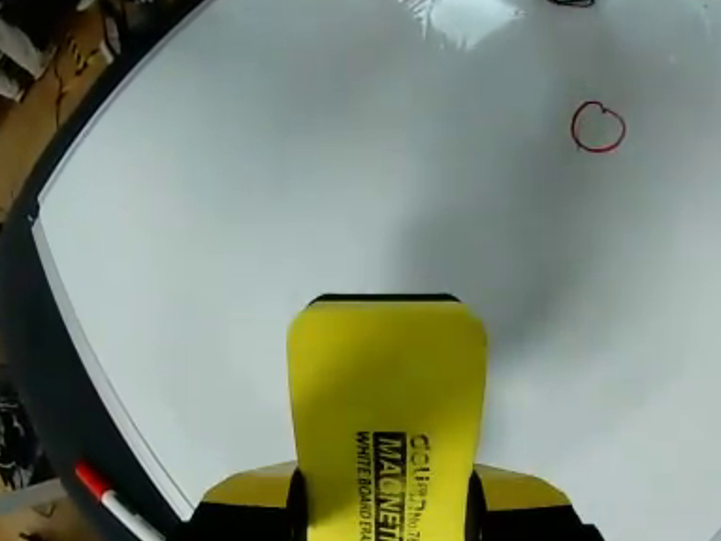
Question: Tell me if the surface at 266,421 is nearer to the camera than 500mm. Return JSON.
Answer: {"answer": true}

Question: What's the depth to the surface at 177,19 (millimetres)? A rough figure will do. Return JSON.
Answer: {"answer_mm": 285}

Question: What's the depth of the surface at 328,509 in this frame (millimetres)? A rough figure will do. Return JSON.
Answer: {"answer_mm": 90}

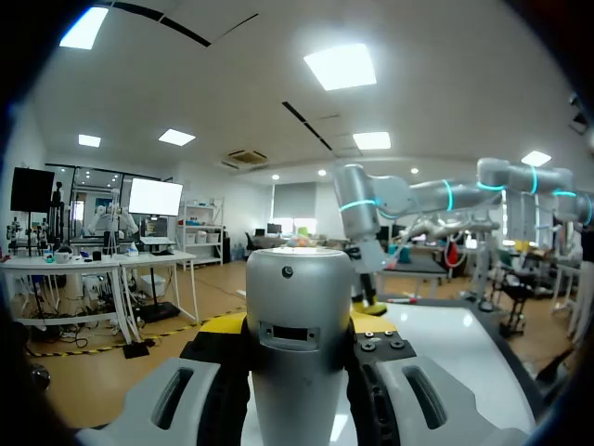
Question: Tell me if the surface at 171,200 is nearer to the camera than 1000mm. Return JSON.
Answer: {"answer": false}

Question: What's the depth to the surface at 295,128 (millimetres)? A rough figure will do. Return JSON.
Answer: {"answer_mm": 2855}

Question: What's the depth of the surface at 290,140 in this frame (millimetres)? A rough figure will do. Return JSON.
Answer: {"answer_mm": 3330}

